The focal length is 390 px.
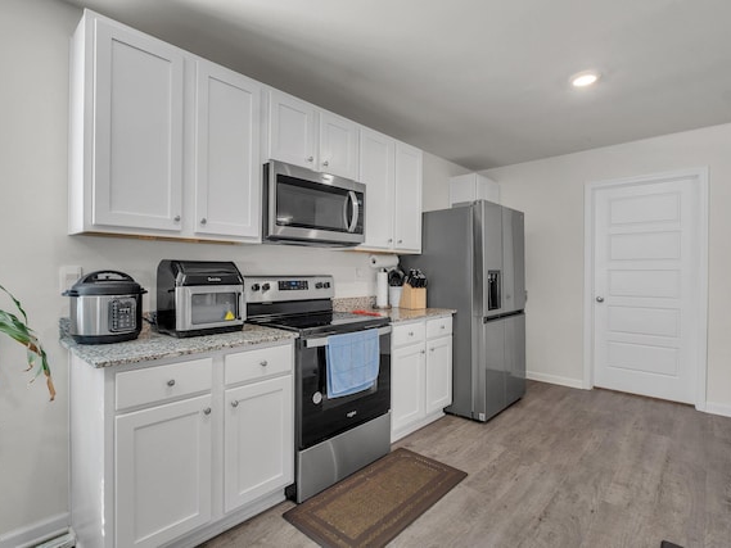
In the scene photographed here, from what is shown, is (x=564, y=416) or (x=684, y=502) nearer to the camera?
(x=684, y=502)

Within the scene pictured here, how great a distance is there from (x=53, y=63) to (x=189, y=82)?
61 centimetres

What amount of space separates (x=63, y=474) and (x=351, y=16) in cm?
264

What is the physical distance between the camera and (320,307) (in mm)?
2880

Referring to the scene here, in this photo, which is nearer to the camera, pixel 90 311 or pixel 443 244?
pixel 90 311

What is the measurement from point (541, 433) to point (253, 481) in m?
2.18

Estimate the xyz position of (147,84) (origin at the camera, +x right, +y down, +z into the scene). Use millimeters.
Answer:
(-1011, -880, 1800)

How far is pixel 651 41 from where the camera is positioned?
2.14 meters

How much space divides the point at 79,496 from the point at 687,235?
15.6ft

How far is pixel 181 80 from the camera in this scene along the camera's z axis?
1.91 metres

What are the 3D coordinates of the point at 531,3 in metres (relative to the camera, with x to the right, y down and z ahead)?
(0.78, -1.28, 1.84)

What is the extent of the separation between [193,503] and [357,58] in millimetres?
2466

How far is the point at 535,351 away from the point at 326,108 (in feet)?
11.0

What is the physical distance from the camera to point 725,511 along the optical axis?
2.03m

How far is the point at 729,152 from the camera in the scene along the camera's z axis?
331cm

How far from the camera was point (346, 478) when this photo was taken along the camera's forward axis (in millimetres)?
2294

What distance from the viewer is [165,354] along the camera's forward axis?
1.55m

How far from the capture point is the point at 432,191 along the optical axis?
4201 mm

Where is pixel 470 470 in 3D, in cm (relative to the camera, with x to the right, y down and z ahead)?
(66, 122, 242)

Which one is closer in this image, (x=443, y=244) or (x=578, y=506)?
(x=578, y=506)

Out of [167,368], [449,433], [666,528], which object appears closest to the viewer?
[167,368]

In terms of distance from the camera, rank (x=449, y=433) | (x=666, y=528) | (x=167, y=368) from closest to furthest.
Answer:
1. (x=167, y=368)
2. (x=666, y=528)
3. (x=449, y=433)

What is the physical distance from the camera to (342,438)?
2.27 m
